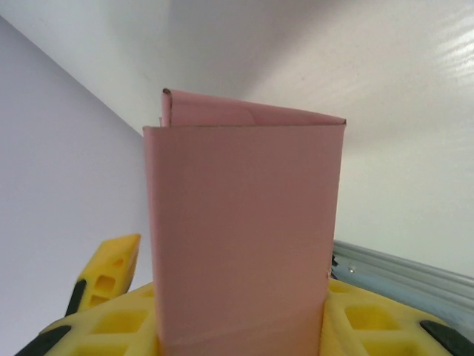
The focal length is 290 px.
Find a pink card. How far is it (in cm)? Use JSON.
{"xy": [242, 174], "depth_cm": 5.7}
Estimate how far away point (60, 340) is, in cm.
5.9
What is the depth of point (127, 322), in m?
0.07
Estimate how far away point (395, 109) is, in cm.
14.6
